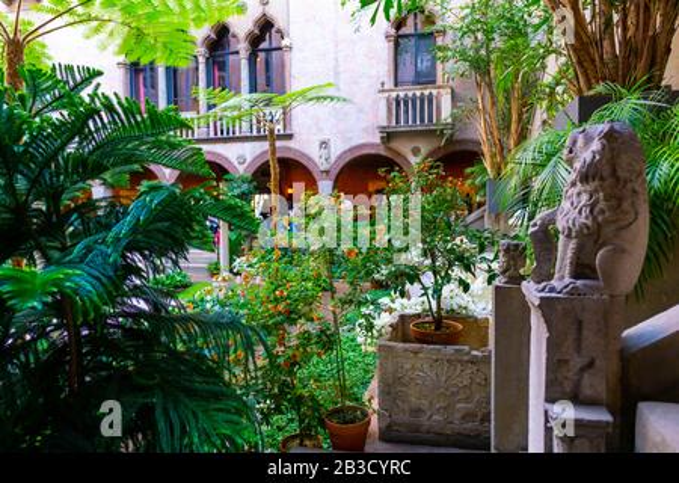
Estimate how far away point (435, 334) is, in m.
3.156
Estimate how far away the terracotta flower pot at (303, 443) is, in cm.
264.6
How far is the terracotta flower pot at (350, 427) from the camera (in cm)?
264.6
